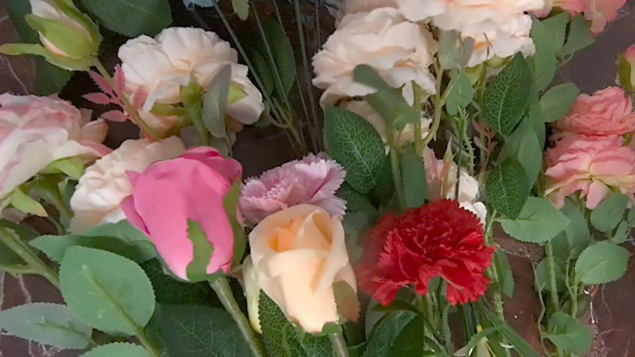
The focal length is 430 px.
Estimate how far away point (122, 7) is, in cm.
22.6
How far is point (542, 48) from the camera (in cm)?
32.1
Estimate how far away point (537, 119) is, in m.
0.30
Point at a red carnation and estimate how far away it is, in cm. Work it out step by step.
Location: (425, 244)
Edge pixels: (364, 252), (493, 251)
Size in the image = √((493 - 364)² + (252 - 251)²) = 129 px
True size ≈ 6.5 cm
Depth = focal length · true size / size in the image = 430 · 6.5 / 129 = 21.7 cm
